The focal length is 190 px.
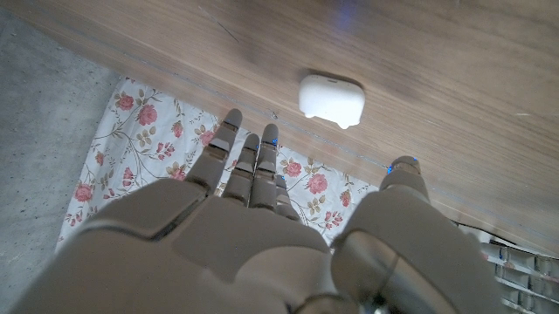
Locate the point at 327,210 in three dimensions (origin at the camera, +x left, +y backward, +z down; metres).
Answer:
(-0.142, -0.627, 0.140)

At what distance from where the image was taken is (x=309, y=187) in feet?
2.07

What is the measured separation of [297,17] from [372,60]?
0.186 ft

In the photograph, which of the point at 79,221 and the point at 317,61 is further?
the point at 79,221

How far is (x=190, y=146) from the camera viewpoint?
25.30 inches

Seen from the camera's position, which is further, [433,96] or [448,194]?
[448,194]

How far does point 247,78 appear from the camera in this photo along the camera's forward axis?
244 millimetres

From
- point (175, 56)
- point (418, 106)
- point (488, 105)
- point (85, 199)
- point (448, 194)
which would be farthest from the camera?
point (85, 199)

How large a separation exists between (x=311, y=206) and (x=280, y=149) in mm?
197

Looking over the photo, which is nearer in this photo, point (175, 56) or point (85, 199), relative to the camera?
point (175, 56)

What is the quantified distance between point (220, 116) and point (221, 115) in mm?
23

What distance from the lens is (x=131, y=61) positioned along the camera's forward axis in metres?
0.40

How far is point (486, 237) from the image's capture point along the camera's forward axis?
582 mm

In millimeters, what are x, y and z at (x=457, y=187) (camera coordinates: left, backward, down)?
(-283, -315, 36)

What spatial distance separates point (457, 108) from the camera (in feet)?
0.47

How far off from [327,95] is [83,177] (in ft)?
2.83

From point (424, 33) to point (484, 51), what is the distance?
0.097 ft

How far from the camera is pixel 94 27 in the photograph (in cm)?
29.8

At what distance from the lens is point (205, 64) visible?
0.26 meters

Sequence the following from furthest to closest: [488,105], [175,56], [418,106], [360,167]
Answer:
[360,167] → [175,56] → [418,106] → [488,105]

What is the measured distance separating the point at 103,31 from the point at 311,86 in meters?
0.35

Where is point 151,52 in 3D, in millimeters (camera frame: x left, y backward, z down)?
(204, -301, -159)

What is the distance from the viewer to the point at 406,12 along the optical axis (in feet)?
0.31
